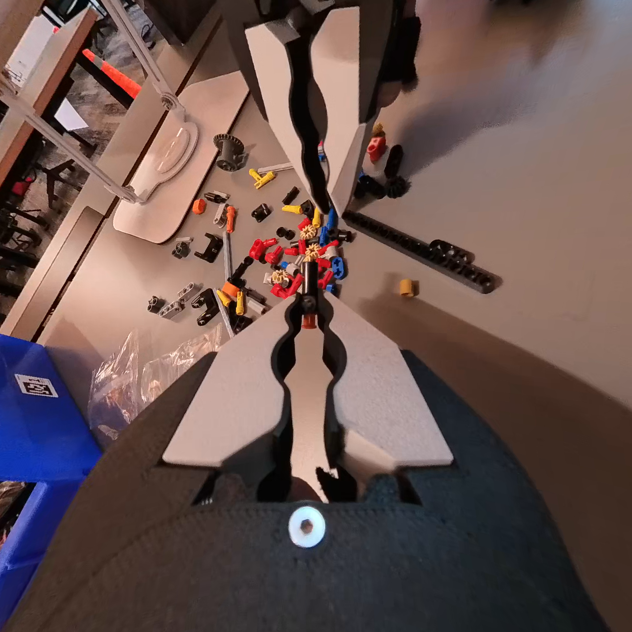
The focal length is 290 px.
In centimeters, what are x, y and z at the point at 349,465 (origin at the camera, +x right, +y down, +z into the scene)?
(0.8, 3.7, 7.0)

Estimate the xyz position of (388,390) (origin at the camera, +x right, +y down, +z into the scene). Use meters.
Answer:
(0.020, 0.021, 0.080)

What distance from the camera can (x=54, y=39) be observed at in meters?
1.486

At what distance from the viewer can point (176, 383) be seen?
8.1 cm

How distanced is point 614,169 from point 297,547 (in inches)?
7.84

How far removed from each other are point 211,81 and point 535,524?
50.0 cm

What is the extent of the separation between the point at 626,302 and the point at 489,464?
114mm

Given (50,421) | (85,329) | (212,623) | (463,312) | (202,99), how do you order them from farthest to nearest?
(202,99) > (85,329) > (50,421) > (463,312) > (212,623)

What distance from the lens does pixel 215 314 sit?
24.0 cm

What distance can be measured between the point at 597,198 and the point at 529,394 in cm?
9.6

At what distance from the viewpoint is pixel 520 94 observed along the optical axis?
175mm

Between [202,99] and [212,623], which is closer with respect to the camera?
[212,623]

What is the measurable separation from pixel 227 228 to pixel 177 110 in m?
0.245

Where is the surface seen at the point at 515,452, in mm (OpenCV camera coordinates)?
(84, 58, 123)

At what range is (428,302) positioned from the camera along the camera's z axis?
6.33 inches

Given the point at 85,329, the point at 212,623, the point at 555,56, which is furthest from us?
the point at 85,329

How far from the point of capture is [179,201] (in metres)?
0.322

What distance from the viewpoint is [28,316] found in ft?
1.480

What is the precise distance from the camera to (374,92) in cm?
13.9

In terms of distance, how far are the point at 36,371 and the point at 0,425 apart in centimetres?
12.8

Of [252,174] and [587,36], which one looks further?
[252,174]

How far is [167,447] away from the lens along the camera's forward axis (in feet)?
0.210
